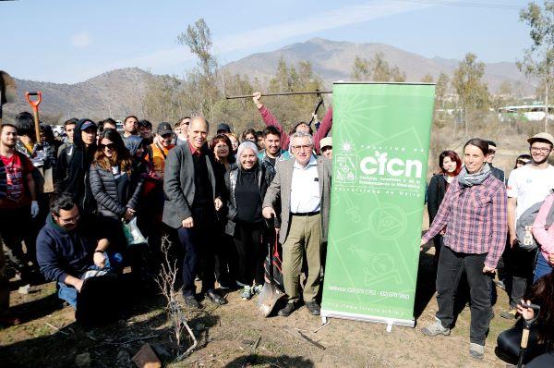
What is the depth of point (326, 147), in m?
4.836
